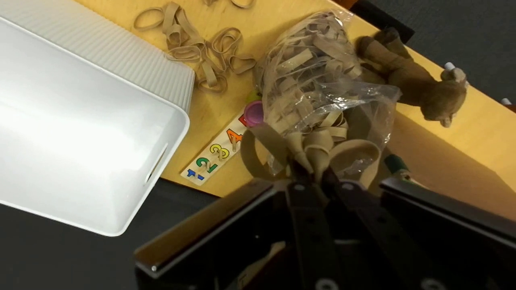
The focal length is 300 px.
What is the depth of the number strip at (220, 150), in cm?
64.8
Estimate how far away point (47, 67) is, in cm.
48.7
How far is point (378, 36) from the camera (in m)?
0.475
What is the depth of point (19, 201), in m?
0.455
